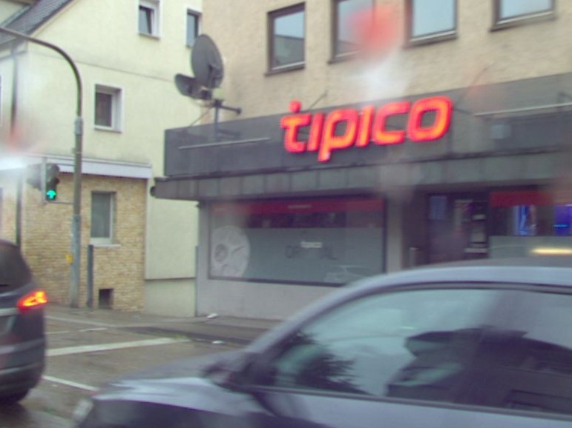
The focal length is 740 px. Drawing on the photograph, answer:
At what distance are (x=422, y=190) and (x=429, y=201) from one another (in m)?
1.42

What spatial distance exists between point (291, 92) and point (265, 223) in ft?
10.8

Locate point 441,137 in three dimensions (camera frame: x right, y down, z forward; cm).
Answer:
(206, -99, 980)

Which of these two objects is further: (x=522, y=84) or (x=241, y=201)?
(x=241, y=201)

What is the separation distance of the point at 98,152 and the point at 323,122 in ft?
35.4

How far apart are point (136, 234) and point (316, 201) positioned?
999 cm

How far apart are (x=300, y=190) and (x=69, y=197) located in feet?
33.7

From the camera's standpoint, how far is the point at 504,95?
1015 cm

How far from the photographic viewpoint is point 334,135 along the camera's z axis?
10991mm

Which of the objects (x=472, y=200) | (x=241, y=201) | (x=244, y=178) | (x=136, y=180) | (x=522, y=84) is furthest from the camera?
(x=136, y=180)

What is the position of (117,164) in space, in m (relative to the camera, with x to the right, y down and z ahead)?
(-4.69, -1.35, 20.73)

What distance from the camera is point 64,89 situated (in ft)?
64.2

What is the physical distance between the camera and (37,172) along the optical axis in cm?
1649

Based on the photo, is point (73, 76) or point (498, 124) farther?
point (73, 76)

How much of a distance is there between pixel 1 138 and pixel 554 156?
50.0 ft

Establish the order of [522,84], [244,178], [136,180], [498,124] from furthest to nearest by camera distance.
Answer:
[136,180], [244,178], [522,84], [498,124]

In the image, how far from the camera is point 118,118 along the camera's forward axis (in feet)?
68.8

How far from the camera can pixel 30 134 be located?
61.8ft

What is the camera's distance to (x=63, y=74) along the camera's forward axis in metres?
19.6

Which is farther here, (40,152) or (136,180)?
(136,180)

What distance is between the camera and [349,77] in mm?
12285

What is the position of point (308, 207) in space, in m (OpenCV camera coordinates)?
(0.39, -0.11, 12.73)

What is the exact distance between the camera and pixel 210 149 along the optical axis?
12.9 metres
